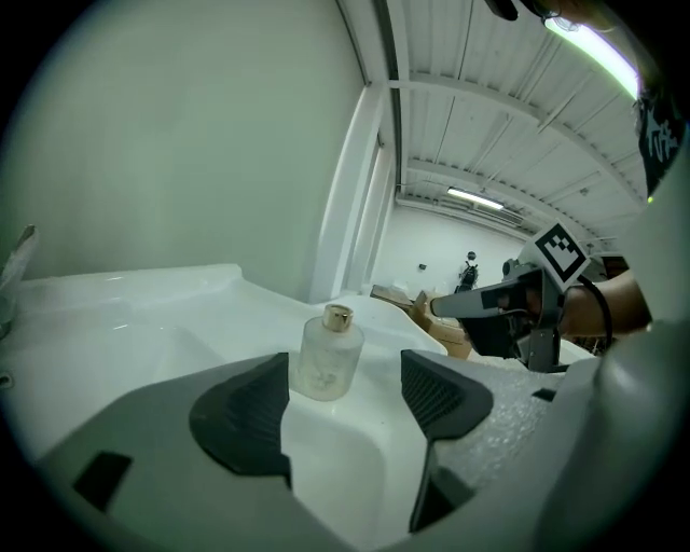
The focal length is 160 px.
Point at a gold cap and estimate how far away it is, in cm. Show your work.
Position in the image: (336, 315)
Edge pixels: (323, 314), (350, 322)
Span in pixels = sqrt((350 - 323)^2 + (322 - 314)^2) = 28 px
Actual span ≈ 2.8 cm
Depth = focal length * actual span / span in pixels = 160 * 2.8 / 28 = 16.0 cm
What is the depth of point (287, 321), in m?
0.308
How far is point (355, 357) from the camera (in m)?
0.161
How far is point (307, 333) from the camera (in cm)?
15.6
